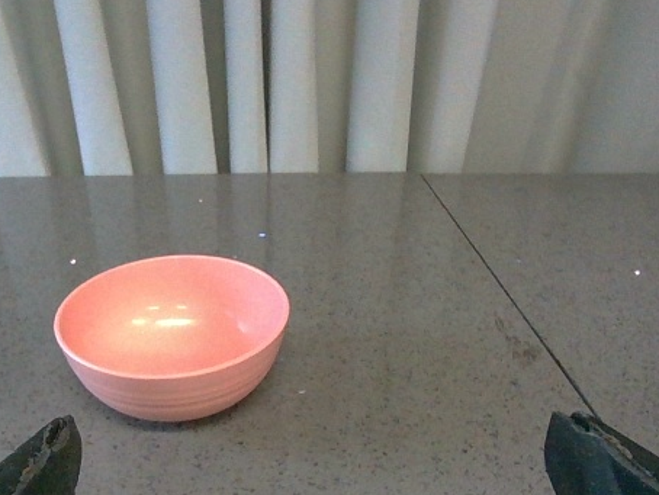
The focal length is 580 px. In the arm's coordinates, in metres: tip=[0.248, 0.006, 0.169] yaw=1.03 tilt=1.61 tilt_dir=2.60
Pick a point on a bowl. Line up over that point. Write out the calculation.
Bowl: pixel (172, 334)
Going straight down, the gripper lands: below the picture
Offset right in the picture ≈ -0.065 m
Offset up in the picture ≈ 0.255 m
Picture right, in the arm's axes = (cos(yaw), sin(yaw)) = (cos(1.03), sin(1.03)) = (0.515, 0.857)
Picture up, in the arm's axes = (-sin(yaw), cos(yaw)) = (-0.857, 0.515)
Move = offset right × picture right + offset up × picture up = -0.065 × (0.515, 0.857) + 0.255 × (-0.857, 0.515) = (-0.252, 0.076) m
Goal = tip + move = (0.248, 0.006) + (-0.252, 0.076) = (-0.004, 0.082) m
Distance to move = √((-0.252)² + 0.076²) = 0.263 m
Lined up before the move (within 0.02 m)? 0.263 ≥ 0.02, so no
